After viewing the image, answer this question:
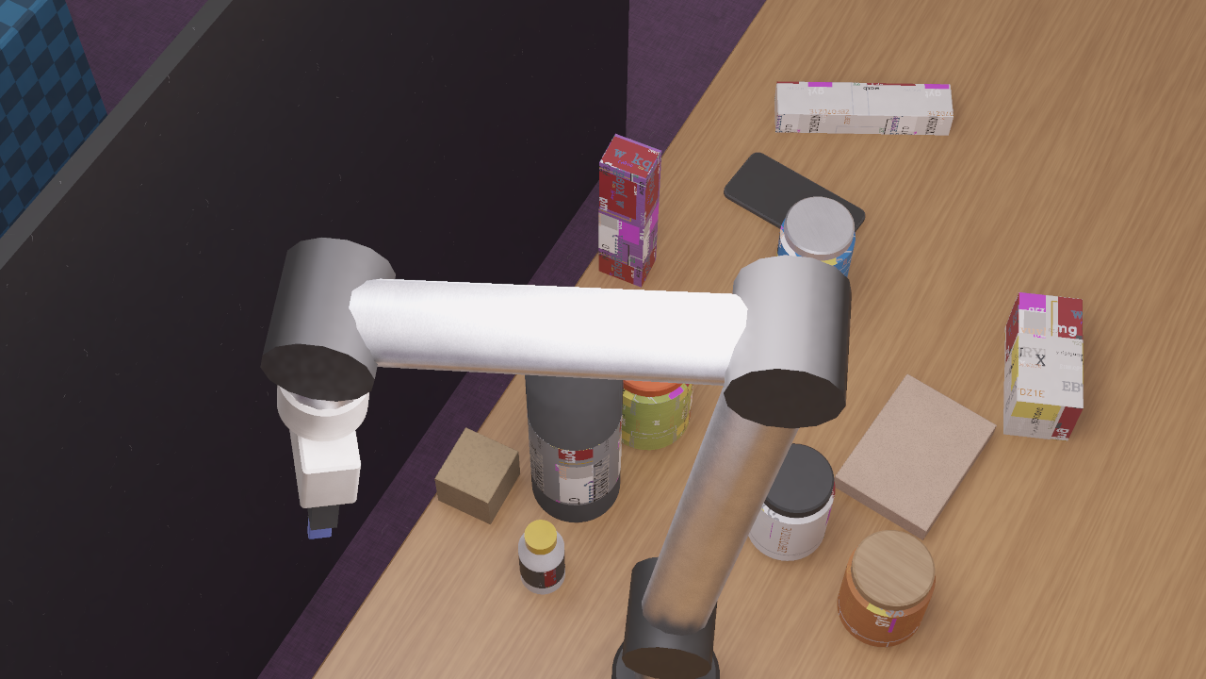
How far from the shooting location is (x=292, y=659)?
261.3cm

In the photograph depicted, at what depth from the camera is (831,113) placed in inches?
79.63

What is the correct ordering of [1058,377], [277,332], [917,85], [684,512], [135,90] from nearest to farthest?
[277,332] < [684,512] < [135,90] < [1058,377] < [917,85]

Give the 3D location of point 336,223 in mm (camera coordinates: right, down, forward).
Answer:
(-312, -136, 2162)

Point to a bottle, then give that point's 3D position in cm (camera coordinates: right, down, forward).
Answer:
[542,557], at (-5.6, 20.2, 171.1)

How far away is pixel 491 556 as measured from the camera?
1791mm

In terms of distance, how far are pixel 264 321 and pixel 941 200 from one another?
2.528 ft

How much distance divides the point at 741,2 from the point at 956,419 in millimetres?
1543

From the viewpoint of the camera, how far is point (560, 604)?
176.6 centimetres

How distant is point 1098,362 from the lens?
1905 mm

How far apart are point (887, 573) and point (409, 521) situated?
1181 millimetres

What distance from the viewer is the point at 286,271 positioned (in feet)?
4.04

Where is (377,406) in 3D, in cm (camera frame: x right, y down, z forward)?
(-31.3, 9.3, 255.7)

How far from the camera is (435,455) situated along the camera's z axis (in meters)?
2.78

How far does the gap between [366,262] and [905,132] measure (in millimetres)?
976

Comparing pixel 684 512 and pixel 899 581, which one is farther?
pixel 899 581

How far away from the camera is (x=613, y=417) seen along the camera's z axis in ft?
5.44
